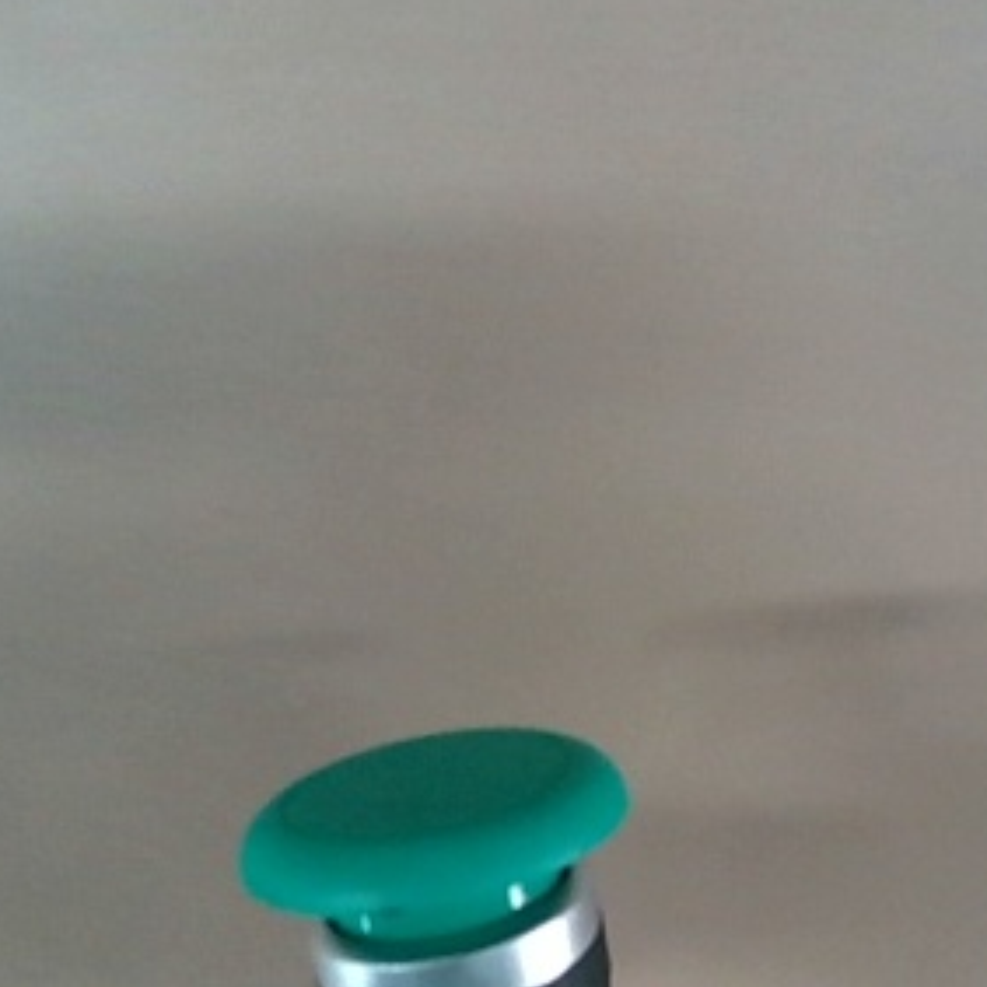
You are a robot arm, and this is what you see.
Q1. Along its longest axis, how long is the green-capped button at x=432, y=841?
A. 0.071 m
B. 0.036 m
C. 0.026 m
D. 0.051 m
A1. B.

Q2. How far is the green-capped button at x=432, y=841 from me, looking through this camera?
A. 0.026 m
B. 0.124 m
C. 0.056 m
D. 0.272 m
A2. B.

